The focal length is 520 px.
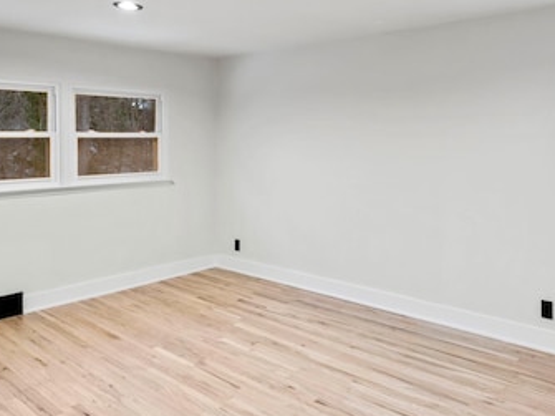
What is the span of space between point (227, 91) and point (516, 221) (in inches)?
133

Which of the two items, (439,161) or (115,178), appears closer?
(439,161)

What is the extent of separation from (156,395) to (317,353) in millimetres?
1078

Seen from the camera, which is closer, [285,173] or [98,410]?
[98,410]

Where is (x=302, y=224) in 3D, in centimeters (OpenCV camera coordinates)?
(26, 15, 514)

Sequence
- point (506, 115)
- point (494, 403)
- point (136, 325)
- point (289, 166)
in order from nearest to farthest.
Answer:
point (494, 403) < point (506, 115) < point (136, 325) < point (289, 166)

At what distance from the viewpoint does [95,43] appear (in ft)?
15.9

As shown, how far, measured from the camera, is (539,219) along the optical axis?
3482mm

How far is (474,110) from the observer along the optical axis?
147 inches

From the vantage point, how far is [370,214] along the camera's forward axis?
453 cm

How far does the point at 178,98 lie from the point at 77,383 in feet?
10.2

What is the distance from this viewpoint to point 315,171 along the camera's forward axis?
495 centimetres

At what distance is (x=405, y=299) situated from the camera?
435 cm

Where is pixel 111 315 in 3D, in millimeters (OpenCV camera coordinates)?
(-1353, 874, 4531)

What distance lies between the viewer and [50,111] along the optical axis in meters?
4.70

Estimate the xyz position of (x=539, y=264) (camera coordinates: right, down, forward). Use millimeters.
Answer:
(1820, 388, 3517)

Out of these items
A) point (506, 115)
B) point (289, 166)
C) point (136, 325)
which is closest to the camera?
point (506, 115)

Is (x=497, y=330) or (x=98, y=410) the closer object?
(x=98, y=410)

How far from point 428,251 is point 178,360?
6.71 feet

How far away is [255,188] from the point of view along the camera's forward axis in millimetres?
5546

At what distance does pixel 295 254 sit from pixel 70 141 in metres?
2.34

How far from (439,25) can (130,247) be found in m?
3.55

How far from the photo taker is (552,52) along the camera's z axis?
3288 mm
